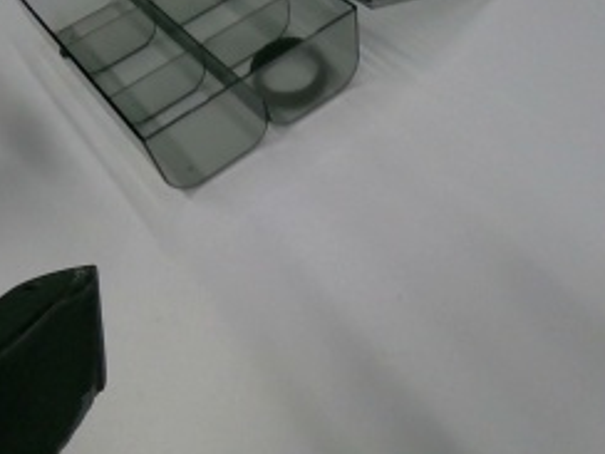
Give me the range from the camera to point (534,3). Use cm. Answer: 31.6 centimeters
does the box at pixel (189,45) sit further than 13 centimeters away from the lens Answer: yep
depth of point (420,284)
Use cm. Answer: 22.8 centimeters
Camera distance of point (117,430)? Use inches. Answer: 8.4 inches
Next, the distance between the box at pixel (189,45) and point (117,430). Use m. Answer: 0.213 meters
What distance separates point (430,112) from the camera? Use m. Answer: 0.281 meters
